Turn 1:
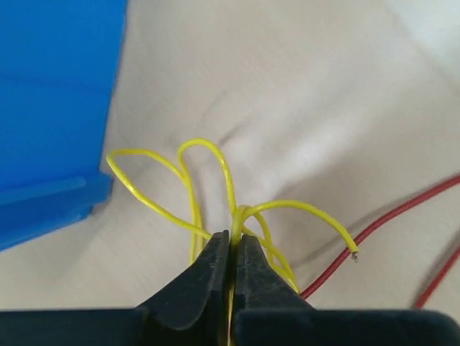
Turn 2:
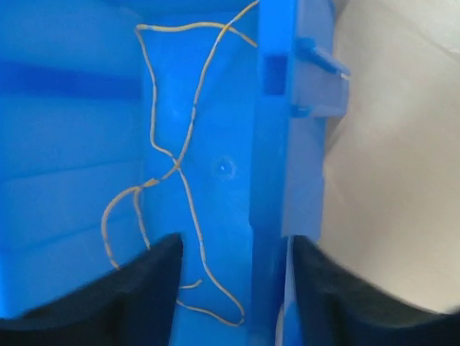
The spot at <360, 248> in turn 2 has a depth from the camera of 21 centimetres.
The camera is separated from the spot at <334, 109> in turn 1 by 17 centimetres.
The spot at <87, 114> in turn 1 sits 19 centimetres from the camera.
